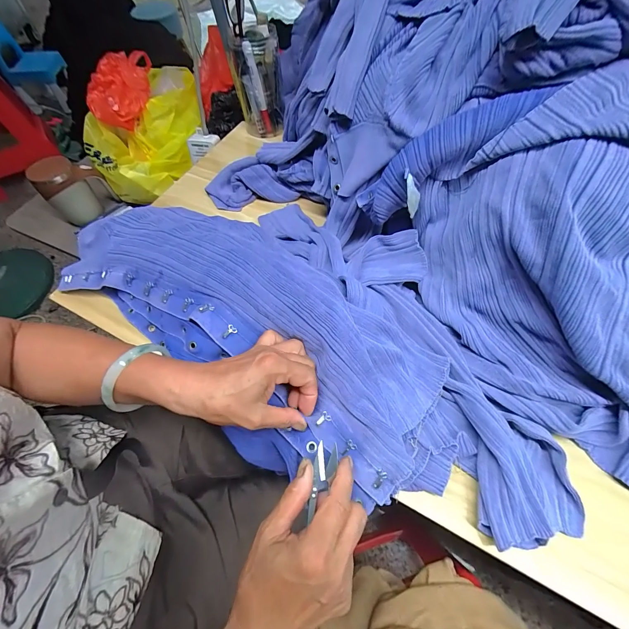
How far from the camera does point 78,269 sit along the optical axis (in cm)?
42.7

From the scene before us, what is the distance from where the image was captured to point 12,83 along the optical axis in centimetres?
170.9

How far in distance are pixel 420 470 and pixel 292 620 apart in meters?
0.162

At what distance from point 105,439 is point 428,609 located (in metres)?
0.486

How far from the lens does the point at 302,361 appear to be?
1.008 ft

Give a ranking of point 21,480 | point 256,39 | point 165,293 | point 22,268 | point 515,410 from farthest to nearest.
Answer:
point 22,268, point 256,39, point 165,293, point 515,410, point 21,480

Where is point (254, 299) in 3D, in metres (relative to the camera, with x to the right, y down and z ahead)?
(-0.067, -0.016, 0.341)

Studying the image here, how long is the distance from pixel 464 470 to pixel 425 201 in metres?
0.293

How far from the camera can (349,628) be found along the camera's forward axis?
0.432m

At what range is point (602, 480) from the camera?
0.310 m

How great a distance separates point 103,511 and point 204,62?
3.222 feet

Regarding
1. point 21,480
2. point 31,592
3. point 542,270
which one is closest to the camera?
point 31,592

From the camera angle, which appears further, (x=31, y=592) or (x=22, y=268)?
(x=22, y=268)

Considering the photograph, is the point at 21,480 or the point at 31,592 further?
the point at 21,480

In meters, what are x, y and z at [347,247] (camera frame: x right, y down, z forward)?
(0.048, -0.097, 0.446)

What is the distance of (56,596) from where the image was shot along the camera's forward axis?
0.736 feet

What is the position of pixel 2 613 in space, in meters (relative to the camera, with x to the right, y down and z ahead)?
(-0.193, 0.186, 0.190)

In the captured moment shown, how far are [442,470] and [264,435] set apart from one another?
0.185 metres

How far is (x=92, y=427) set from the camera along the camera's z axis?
0.376 m

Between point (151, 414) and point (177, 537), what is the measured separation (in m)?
0.151

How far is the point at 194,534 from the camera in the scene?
0.379 meters

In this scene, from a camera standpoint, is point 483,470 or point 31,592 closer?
point 31,592

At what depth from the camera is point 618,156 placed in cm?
25.2
